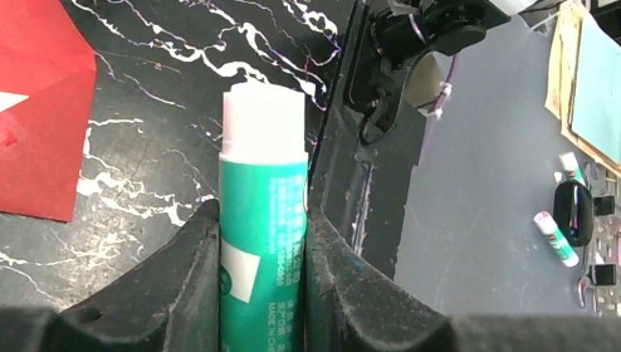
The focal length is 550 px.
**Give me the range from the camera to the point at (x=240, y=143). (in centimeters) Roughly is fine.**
The depth is 11 centimeters.

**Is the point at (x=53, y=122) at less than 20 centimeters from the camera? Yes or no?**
no

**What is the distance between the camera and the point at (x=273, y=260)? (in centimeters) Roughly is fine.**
It's roughly 12 centimeters from the lens.

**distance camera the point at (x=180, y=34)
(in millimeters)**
436 millimeters.

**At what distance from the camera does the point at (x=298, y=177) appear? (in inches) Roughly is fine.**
That's 5 inches.

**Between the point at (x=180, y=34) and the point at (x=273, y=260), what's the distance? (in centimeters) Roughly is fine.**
approx 36 centimeters

